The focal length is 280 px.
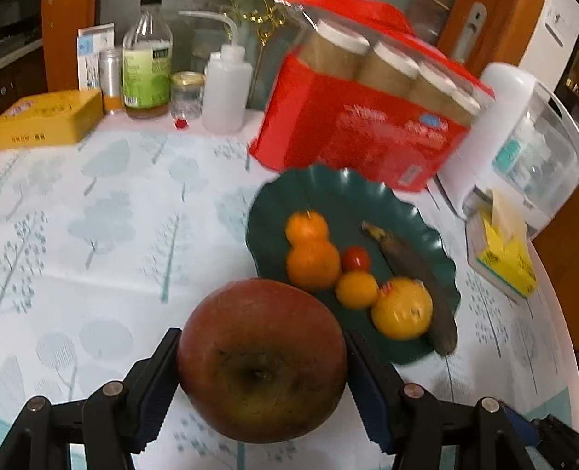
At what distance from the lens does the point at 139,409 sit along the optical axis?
2.38 inches

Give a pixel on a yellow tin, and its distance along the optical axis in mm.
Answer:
(47,117), 257 mm

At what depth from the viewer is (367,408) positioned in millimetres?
78

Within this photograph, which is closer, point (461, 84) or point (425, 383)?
point (425, 383)

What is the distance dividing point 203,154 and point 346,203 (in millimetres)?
192

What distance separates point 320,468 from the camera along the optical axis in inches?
6.00

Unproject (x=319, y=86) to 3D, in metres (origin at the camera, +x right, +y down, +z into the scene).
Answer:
(0.032, -0.146, 0.250)

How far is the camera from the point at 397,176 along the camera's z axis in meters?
0.388

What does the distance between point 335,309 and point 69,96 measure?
475 mm

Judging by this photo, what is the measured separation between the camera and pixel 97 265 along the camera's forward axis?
20.5 centimetres

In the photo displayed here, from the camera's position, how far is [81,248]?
0.209 meters

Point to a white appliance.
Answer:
(524, 148)

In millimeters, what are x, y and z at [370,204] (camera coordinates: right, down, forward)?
(104, -40, 353)

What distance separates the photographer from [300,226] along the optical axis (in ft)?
0.840

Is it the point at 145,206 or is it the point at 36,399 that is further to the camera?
the point at 145,206

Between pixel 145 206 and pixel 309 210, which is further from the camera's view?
pixel 309 210

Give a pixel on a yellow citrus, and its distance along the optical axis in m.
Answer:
[402, 313], 0.208 m

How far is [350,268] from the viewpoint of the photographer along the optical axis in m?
0.255

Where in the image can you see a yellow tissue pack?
(505, 257)

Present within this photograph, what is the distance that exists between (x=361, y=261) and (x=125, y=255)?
213 mm

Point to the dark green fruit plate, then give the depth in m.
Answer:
(289,197), 0.307 m

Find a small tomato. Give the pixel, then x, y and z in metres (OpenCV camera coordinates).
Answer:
(356, 259), at (0.061, 0.021, 0.254)

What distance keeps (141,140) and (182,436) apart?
13.90 inches
